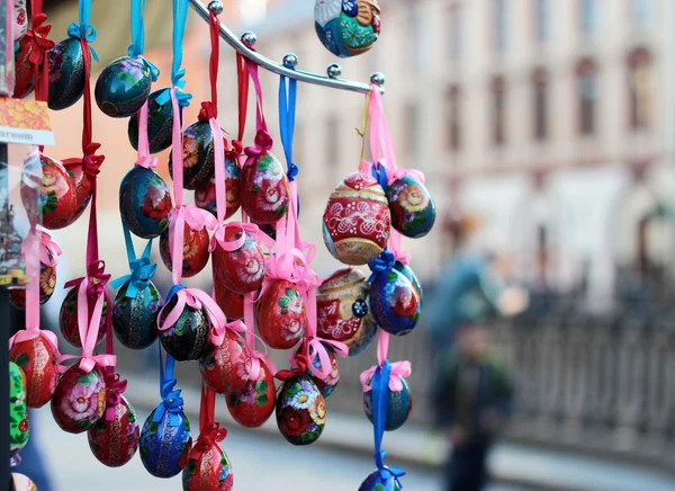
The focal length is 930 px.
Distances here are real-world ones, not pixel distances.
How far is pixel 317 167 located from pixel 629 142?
39.0ft

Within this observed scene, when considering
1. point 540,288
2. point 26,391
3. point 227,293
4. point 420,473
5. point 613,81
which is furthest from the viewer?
point 613,81

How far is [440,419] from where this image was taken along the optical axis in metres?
5.08

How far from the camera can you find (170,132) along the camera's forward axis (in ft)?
4.11

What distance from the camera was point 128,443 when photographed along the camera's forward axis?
4.05 ft

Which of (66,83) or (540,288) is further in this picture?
(540,288)

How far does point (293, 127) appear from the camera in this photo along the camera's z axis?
1386mm

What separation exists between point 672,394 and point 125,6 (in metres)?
5.47

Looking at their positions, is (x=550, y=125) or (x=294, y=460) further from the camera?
(x=550, y=125)

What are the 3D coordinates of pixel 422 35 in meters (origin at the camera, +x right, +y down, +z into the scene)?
(2.59, -6.41, 28.38)

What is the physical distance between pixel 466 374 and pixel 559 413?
98.5 inches

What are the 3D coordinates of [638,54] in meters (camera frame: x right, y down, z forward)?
(7.42, -4.70, 22.91)

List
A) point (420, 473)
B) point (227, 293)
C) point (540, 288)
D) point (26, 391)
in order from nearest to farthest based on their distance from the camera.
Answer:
point (26, 391) → point (227, 293) → point (420, 473) → point (540, 288)

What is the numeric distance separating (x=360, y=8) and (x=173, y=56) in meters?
0.29

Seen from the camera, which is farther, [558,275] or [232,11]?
[558,275]

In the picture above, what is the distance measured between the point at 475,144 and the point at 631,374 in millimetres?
20403

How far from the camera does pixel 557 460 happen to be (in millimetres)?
6688

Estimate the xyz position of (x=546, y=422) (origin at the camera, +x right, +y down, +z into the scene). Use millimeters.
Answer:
(1624, 1378, 7227)

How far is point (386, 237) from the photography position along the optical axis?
53.3 inches

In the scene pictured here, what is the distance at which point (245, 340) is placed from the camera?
1.29m

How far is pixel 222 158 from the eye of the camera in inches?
49.4

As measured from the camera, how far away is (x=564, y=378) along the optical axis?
7.24 meters

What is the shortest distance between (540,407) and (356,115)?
74.7 ft
